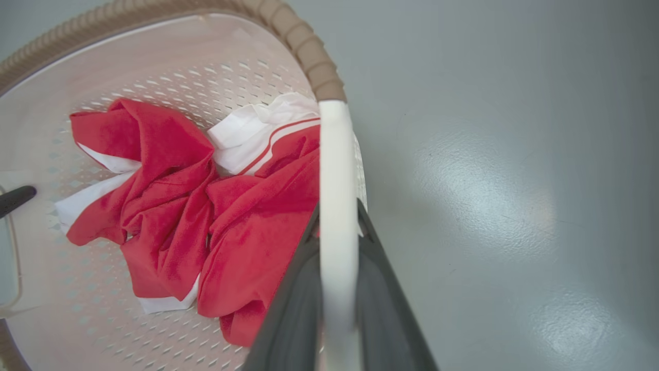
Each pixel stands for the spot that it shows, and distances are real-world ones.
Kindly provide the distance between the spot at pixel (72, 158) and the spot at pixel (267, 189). It's about 17.8 cm.
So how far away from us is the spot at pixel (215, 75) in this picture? That's 17.0 cm.
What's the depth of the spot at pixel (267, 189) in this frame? Roughly 18.0 cm.
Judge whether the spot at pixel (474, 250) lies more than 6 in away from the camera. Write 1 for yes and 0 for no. 1
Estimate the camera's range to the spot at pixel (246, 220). Depth: 19.0 cm.
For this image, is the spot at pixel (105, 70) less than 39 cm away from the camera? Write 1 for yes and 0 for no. 1
